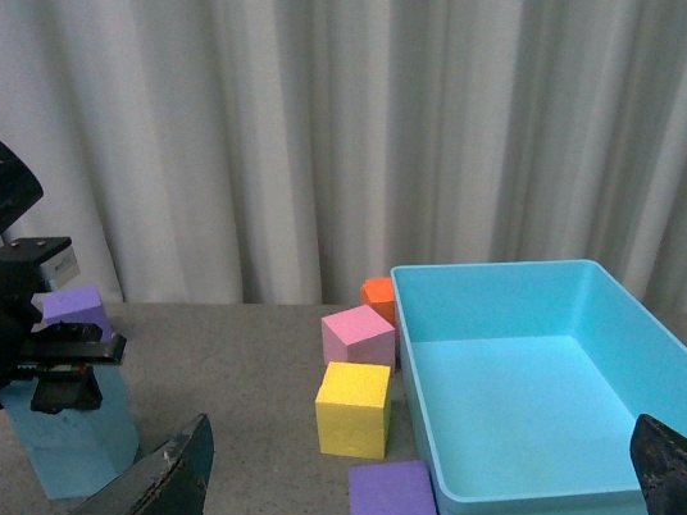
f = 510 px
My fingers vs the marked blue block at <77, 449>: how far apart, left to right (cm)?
23.9 cm left
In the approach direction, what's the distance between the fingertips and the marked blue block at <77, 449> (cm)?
roughly 21.5 cm
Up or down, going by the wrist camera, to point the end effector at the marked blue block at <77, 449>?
down
